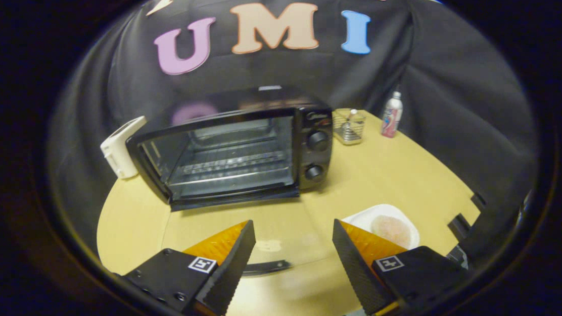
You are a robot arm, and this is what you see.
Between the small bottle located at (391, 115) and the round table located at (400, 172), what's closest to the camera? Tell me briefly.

The nearer one is the round table.

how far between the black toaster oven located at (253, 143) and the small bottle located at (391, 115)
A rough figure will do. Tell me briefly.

48 centimetres

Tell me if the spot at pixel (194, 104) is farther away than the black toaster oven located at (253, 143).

Nope

